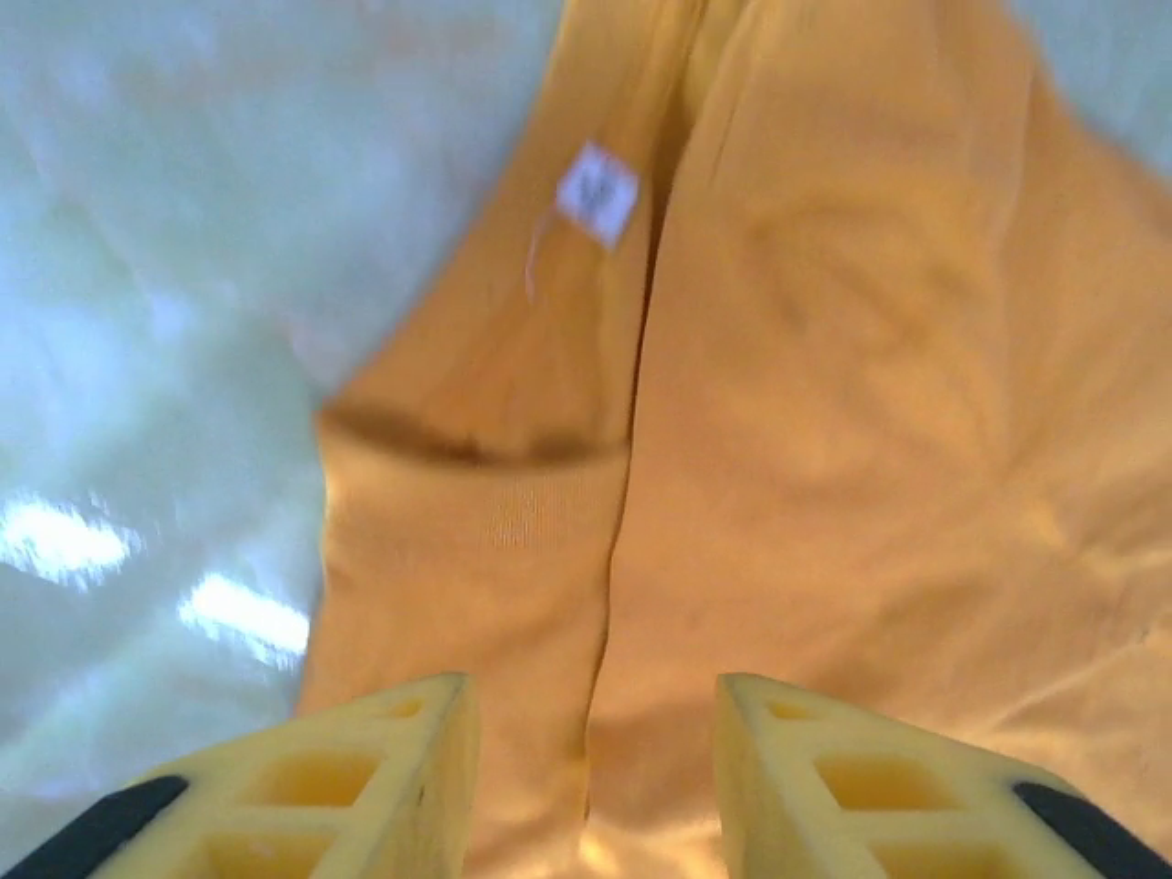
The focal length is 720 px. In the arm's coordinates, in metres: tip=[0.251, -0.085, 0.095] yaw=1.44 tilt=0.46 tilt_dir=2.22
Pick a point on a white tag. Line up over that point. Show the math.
White tag: at (596, 195)
Spot straight below the gripper: (482, 498)
Offset right in the picture: about 0.027 m
Offset up in the picture: about 0.071 m
Picture right, in the arm's axes = (cos(yaw), sin(yaw)) = (cos(1.44), sin(1.44)) = (0.130, 0.991)
Picture up, in the arm's axes = (-sin(yaw), cos(yaw)) = (-0.991, 0.130)
Move = offset right * picture right + offset up * picture up = 0.027 * (0.130, 0.991) + 0.071 * (-0.991, 0.130) = (-0.067, 0.036) m
New position = tip + move = (0.251, -0.085) + (-0.067, 0.036) = (0.184, -0.049) m
Length of the move = sqrt((-0.067)^2 + 0.036^2) = 0.076 m
Lined up before the move (within 0.02 m)? 0.076 >= 0.02, so no
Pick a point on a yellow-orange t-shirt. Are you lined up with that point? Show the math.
Yellow-orange t-shirt: at (843, 422)
Spot straight below the gripper: (482, 498)
Offset right in the picture: about 0.100 m
Offset up in the picture: about 0.014 m
Picture right, in the arm's axes = (cos(yaw), sin(yaw)) = (cos(1.44), sin(1.44)) = (0.130, 0.991)
Picture up, in the arm's axes = (-sin(yaw), cos(yaw)) = (-0.991, 0.130)
Move = offset right * picture right + offset up * picture up = 0.100 * (0.130, 0.991) + 0.014 * (-0.991, 0.130) = (-0.001, 0.101) m
New position = tip + move = (0.251, -0.085) + (-0.001, 0.101) = (0.250, 0.016) m
Length of the move = sqrt((-0.001)^2 + 0.101^2) = 0.101 m
Lined up (within 0.02 m)? 0.101 >= 0.02, so no
